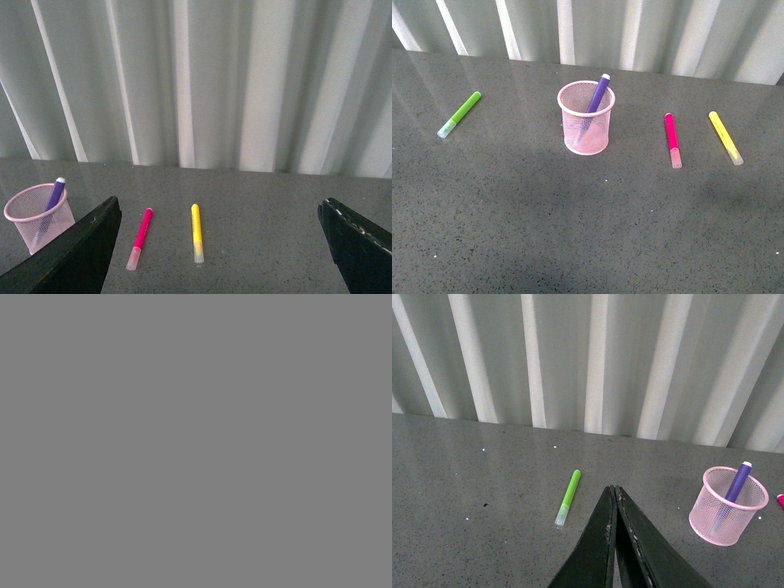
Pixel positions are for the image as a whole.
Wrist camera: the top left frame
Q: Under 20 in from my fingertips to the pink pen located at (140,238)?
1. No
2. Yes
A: 2.
